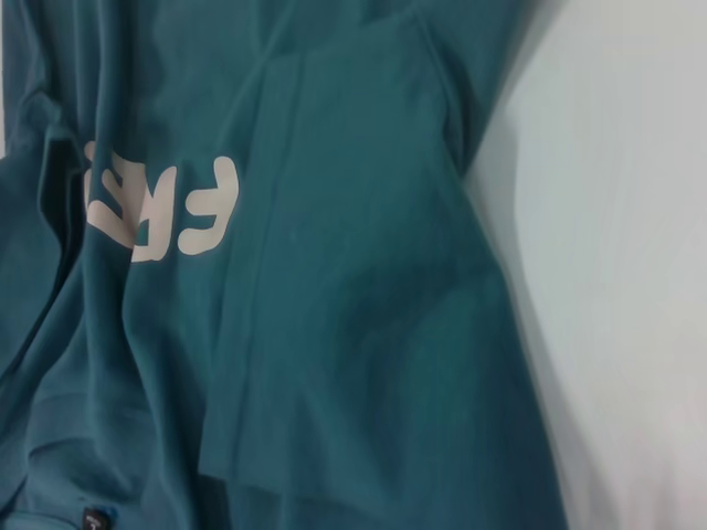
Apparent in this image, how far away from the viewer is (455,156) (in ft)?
0.84

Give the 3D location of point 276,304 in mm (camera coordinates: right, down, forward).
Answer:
(-36, 16, 286)

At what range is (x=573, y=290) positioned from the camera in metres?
0.23

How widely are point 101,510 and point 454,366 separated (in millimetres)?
196

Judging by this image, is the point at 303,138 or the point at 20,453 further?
the point at 20,453

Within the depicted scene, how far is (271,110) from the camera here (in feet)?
1.02

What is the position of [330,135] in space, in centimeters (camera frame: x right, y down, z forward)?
(-1.2, -5.7, 28.7)

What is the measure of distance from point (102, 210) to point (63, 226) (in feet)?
0.15

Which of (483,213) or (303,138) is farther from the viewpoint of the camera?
(303,138)

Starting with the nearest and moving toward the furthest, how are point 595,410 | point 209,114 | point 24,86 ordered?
1. point 595,410
2. point 209,114
3. point 24,86

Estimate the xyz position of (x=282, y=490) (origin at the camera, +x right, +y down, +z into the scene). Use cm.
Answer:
(-3.1, 8.9, 26.6)

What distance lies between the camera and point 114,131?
13.67 inches

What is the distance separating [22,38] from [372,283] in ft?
1.08

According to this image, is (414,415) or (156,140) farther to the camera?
(156,140)

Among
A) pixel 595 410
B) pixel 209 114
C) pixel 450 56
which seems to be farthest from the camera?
pixel 209 114

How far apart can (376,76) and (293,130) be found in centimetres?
4.5

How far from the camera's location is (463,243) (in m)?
0.24

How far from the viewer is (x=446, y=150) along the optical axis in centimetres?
25.6

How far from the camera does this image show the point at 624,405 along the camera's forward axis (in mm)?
212

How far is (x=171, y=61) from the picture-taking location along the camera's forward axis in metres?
0.36

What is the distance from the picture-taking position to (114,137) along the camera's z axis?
346 millimetres

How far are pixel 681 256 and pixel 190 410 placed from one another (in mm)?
211

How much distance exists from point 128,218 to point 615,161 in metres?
0.23
